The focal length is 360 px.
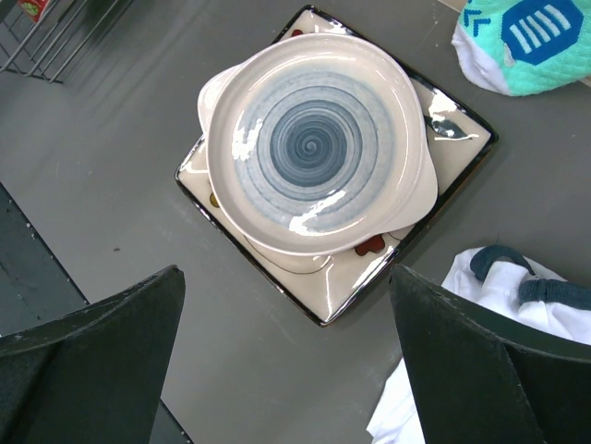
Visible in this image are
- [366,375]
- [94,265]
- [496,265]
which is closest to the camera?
[496,265]

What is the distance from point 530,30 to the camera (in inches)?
9.74

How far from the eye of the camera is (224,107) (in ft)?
1.07

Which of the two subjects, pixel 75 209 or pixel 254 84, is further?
pixel 75 209

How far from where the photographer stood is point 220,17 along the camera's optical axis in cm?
37.6

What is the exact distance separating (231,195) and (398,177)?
143 mm

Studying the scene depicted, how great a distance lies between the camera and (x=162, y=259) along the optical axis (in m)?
0.38

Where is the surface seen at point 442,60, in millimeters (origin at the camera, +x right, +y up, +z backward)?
(126, 141, -307)

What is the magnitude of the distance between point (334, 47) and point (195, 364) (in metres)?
0.32

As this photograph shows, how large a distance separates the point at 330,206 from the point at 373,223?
0.128 ft

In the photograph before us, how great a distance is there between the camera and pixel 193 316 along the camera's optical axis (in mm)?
360

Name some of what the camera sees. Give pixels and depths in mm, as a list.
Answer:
- crumpled white cloth (501, 289): 239 mm
- square floral plate (443, 126): 289 mm
- hanging teal sock (517, 42): 256 mm
- blue-ringed plate (319, 143): 310 mm

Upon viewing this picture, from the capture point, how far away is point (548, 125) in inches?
11.03

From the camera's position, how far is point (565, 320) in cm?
21.5

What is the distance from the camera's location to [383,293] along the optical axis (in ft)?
1.01

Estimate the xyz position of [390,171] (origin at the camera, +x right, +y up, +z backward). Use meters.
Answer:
(0.076, 0.043, -0.291)

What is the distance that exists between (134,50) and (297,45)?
0.697ft
